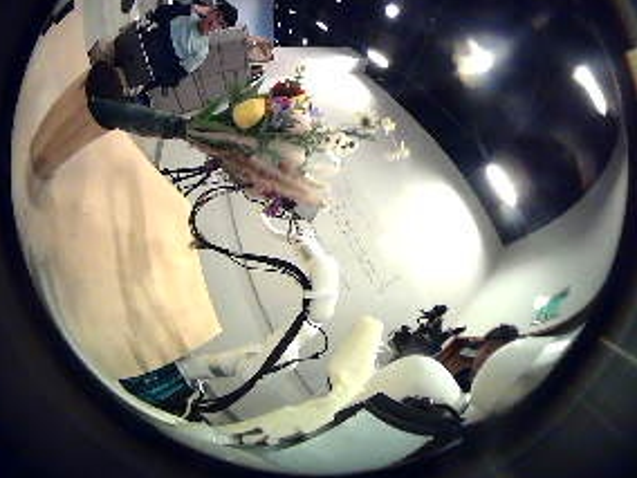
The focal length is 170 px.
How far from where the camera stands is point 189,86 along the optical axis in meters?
1.14

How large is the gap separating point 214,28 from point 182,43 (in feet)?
0.76

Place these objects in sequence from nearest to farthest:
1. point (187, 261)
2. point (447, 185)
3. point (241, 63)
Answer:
point (187, 261), point (241, 63), point (447, 185)

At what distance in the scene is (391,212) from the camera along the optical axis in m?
1.58

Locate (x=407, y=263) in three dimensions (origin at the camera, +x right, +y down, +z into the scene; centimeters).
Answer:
(77.3, 26.9, 149.2)

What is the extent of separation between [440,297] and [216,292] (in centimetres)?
189.0

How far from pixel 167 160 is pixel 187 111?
842 mm

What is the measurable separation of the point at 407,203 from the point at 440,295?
979mm

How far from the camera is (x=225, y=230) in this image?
1368 millimetres

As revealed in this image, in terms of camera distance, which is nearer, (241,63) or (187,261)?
(187,261)

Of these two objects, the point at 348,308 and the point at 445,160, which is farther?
the point at 445,160

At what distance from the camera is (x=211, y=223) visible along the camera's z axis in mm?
1359

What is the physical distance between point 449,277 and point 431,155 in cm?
156.8

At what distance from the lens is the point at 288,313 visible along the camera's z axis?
1.34 m

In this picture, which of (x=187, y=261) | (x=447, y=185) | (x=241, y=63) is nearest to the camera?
(x=187, y=261)

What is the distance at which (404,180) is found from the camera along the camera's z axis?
1692 millimetres

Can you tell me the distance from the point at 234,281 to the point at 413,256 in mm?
1519

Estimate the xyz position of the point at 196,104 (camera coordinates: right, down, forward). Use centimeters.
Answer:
(-168.7, -156.4, 142.3)

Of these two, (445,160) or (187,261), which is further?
(445,160)

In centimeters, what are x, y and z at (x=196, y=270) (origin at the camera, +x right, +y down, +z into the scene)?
(-63.0, 22.2, 82.6)

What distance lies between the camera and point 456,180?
183.3 cm

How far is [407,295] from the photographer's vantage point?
4.690 feet

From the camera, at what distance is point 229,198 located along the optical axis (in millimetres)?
1416
